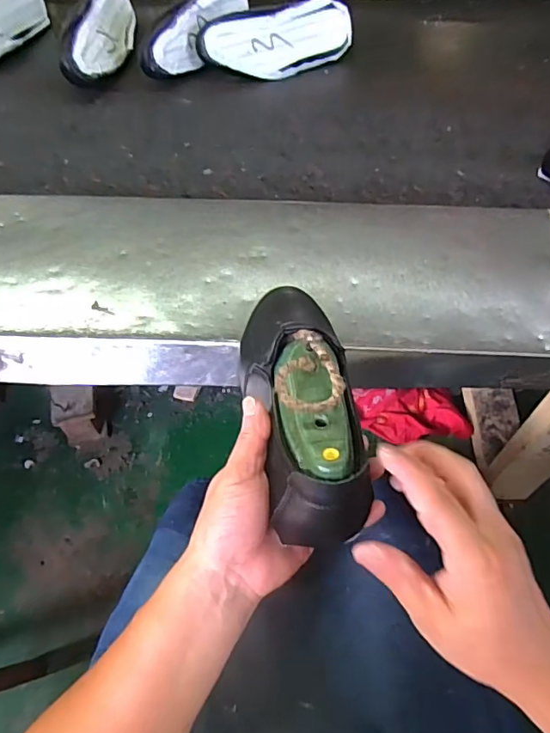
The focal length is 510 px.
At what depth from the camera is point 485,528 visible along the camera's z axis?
0.28 metres

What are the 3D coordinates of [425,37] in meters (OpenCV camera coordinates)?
(0.284, -0.617, 0.982)

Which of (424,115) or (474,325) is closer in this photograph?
(474,325)

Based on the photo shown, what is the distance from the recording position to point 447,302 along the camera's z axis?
0.53m

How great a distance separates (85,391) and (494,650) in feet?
3.49

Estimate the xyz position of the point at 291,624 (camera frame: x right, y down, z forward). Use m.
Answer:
(0.018, 0.283, 0.539)

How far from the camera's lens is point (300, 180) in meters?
0.72

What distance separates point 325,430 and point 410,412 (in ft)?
3.06

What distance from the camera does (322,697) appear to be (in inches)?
20.15

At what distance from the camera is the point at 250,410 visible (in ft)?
1.18

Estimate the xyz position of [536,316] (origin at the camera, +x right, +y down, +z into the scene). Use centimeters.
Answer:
(26.9, -5.0, 52.0)

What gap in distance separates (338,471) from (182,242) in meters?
0.38

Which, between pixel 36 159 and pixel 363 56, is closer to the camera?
pixel 36 159

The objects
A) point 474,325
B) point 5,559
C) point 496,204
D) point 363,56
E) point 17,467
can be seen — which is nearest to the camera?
point 474,325

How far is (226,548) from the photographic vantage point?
31.9 centimetres

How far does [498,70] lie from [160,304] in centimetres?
80.1

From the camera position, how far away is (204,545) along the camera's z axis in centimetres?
32.1

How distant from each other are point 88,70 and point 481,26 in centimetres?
74.2

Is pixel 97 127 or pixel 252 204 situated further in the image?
pixel 97 127

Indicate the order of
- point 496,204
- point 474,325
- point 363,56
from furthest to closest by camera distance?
point 363,56, point 496,204, point 474,325

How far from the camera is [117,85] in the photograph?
887mm

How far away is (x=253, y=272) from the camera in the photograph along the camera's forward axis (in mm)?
558

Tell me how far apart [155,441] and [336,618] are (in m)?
0.78
